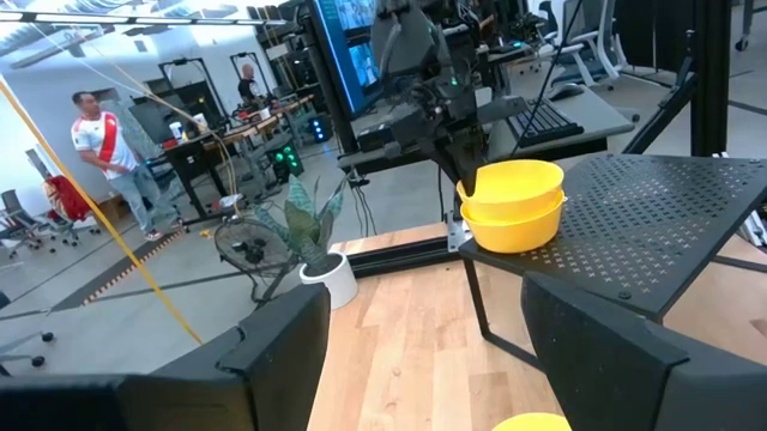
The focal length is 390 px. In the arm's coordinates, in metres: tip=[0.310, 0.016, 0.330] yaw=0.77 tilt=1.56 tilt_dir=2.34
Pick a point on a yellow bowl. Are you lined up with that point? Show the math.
Yellow bowl: pixel (520, 177)
Going straight down, the gripper lands: below the picture
Gap right in the picture ≈ 0.133 m
Gap up in the picture ≈ 0.383 m
Picture right, in the arm's axes = (cos(yaw), sin(yaw)) = (cos(0.77), sin(0.77)) = (0.718, 0.696)
Picture up, in the arm's axes = (-sin(yaw), cos(yaw)) = (-0.696, 0.718)
Move = gap right × picture right + gap up × picture up = 0.133 × (0.718, 0.696) + 0.383 × (-0.696, 0.718) = (-0.171, 0.368) m
Goal = tip + move = (0.310, 0.016) + (-0.171, 0.368) = (0.139, 0.384) m
Distance to move = √((-0.171)² + 0.368²) = 0.406 m
Lined up (within 0.02 m)? 0.406 ≥ 0.02, so no
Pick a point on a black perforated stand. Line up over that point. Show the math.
Black perforated stand: pixel (659, 207)
Going straight down, the gripper lands: below the picture
Gap right in the picture ≈ 0.262 m
Gap up in the picture ≈ 0.317 m
Picture right, in the arm's axes = (cos(yaw), sin(yaw)) = (cos(0.77), sin(0.77)) = (0.718, 0.696)
Picture up, in the arm's axes = (-sin(yaw), cos(yaw)) = (-0.696, 0.718)
Move = gap right × picture right + gap up × picture up = 0.262 × (0.718, 0.696) + 0.317 × (-0.696, 0.718) = (-0.033, 0.410) m
Goal = tip + move = (0.310, 0.016) + (-0.033, 0.410) = (0.277, 0.426) m
Distance to move = √((-0.033)² + 0.410²) = 0.411 m
Already lined up (within 0.02 m)? 0.411 ≥ 0.02, so no
